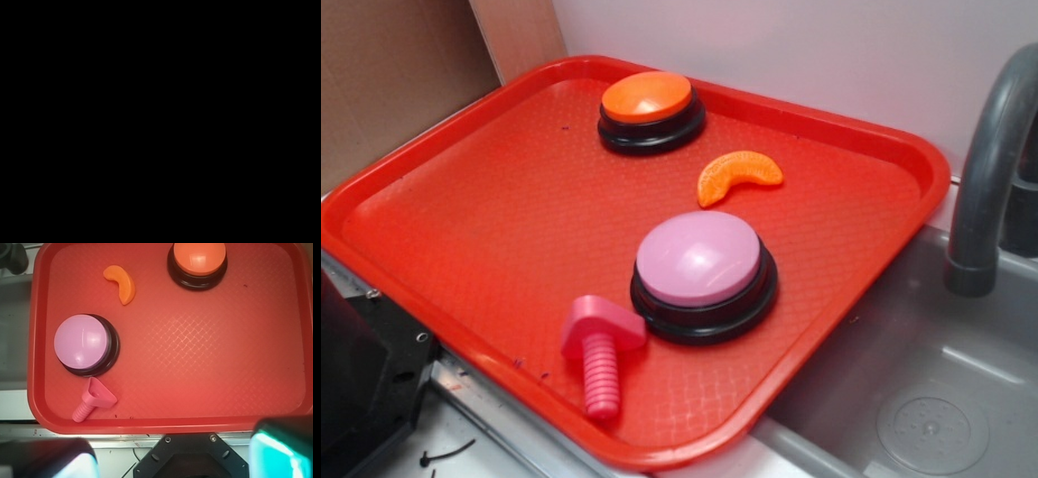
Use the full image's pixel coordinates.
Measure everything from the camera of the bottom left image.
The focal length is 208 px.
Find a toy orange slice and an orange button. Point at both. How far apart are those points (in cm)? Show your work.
Toy orange slice: at (121, 284), depth ≈ 28.2 cm
Orange button: at (199, 252), depth ≈ 26.4 cm
Difference across the image ≈ 11.1 cm
Depth difference = 28.2 − 26.4 = 1.8 cm
Total distance = √(difference across the image² + depth difference²) = √(11.1² + 1.8²) = 11.2 cm
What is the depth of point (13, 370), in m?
0.29
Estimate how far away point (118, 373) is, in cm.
28.4
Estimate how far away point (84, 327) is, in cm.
25.6
